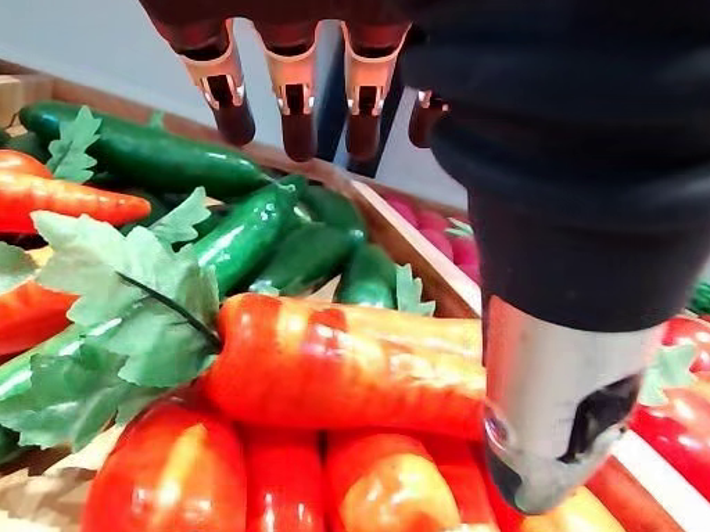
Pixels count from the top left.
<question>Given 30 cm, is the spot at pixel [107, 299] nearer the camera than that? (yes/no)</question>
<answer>Yes</answer>
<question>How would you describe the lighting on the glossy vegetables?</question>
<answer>Bright, with shiny highlights</answer>
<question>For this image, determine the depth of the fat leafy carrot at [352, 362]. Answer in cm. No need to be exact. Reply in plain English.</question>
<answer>The depth is 13 cm.</answer>
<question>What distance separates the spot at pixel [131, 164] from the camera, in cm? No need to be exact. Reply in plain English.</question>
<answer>It's roughly 26 cm from the lens.</answer>
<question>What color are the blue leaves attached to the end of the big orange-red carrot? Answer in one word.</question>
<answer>Green</answer>
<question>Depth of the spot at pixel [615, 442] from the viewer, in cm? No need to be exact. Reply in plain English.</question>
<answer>Depth: 8 cm.</answer>
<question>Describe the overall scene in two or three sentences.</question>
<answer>A dark robotic hand with metallic parts on its fingers reaches over a display of glossy, artificial-looking vegetables. Orange-red carrot-like pieces with leaves and long green vegetables lie in a wooden-sided bin. More red and pink produce can be seen beyond the divider.</answer>
